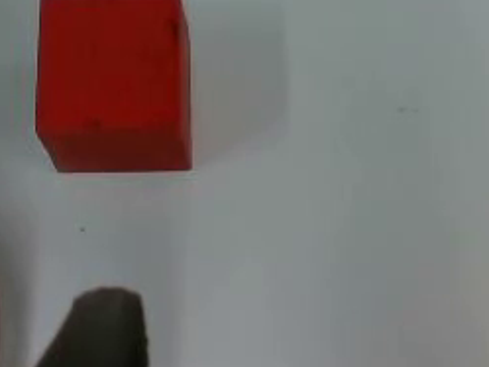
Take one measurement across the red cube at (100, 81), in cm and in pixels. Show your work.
True size ≈ 5.0 cm
Edges: (36, 81), (189, 81)
Size in the image = 189 - 36 = 153 px
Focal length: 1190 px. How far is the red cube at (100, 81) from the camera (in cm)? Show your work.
Depth = focal length * true size / size in the image = 1190 * 5.0 / 153 = 38.9 cm
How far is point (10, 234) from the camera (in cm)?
42.3
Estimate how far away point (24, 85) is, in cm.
44.6
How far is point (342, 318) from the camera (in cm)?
40.4
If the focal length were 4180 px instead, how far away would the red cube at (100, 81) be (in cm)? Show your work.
Depth = focal length * true size / size in the image = 4180 * 5.0 / 153 = 136.6 cm
